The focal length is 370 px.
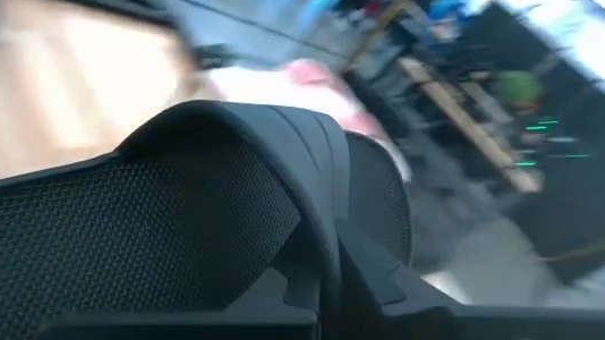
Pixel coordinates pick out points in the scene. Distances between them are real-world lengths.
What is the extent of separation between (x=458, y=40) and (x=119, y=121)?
3.235 meters

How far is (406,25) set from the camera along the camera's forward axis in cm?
319.5

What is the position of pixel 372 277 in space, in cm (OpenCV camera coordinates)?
(1.3, 2.0, 7.0)

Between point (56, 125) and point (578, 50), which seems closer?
point (56, 125)

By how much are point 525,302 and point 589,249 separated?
1.061m

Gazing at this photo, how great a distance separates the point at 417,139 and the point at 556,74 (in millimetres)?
1449

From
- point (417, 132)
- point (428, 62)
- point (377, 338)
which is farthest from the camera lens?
point (428, 62)

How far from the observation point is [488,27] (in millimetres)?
3041

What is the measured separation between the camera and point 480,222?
8.393 feet

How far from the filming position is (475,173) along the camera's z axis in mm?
2730

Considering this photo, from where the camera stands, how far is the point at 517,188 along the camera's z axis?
2.336m

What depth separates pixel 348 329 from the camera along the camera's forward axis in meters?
0.078

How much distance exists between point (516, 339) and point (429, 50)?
138.36 inches

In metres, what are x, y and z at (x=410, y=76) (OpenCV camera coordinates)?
(0.790, -0.684, 2.702)

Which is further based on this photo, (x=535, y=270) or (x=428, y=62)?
(x=535, y=270)

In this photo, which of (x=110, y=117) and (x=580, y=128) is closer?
(x=110, y=117)

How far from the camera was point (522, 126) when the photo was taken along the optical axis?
300.3 cm

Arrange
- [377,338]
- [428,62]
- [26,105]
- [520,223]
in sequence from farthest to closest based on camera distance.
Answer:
[520,223], [428,62], [26,105], [377,338]

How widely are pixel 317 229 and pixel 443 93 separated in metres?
2.860

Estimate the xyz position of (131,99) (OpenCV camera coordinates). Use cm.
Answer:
(-25.2, -10.4, 53.2)

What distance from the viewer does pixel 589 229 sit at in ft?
11.902

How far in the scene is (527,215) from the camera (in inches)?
150.70

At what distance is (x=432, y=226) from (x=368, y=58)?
5.359ft
